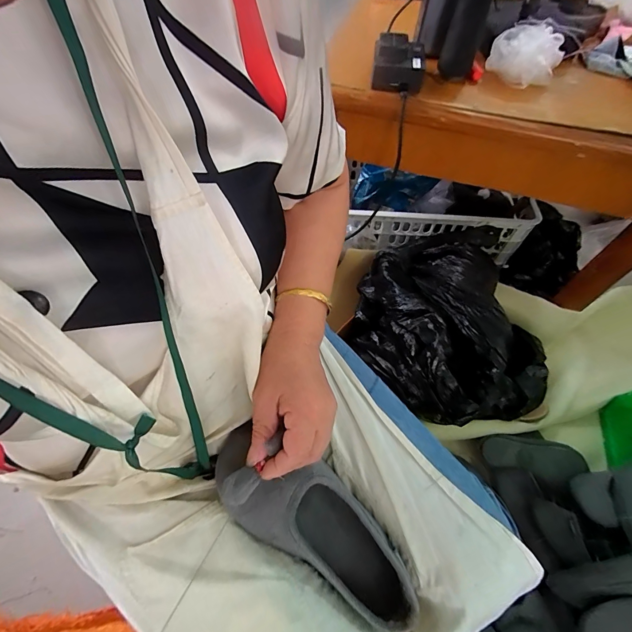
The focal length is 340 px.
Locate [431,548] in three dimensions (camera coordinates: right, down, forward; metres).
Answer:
(0.107, 0.218, 0.317)

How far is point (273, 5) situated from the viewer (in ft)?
0.61

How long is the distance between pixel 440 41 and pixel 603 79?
0.867 ft

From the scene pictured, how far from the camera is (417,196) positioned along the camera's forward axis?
2.798 feet

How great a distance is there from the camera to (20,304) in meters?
0.15

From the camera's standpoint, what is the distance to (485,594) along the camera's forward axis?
1.002 feet

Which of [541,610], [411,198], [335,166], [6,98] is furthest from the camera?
[411,198]

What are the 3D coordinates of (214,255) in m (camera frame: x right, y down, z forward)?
(-0.059, -0.035, 0.199)

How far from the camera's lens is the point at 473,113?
0.47 metres

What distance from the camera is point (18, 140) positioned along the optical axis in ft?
0.43

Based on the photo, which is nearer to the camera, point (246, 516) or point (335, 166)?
point (246, 516)

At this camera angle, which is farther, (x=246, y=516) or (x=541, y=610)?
(x=541, y=610)

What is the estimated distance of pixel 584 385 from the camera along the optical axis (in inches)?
33.38

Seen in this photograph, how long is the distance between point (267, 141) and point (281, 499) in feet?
0.95

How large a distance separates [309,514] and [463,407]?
0.31 m

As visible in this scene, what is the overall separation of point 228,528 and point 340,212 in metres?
0.33

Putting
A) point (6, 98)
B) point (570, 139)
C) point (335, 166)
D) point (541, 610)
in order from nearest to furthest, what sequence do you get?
1. point (6, 98)
2. point (335, 166)
3. point (570, 139)
4. point (541, 610)

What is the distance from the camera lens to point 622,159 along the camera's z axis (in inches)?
17.65

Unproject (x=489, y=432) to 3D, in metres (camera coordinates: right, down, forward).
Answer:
(0.377, 0.254, 0.738)

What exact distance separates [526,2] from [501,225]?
1.443 ft

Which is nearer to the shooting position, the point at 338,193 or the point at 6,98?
the point at 6,98

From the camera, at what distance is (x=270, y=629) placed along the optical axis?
0.911ft

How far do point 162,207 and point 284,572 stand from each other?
0.32 meters
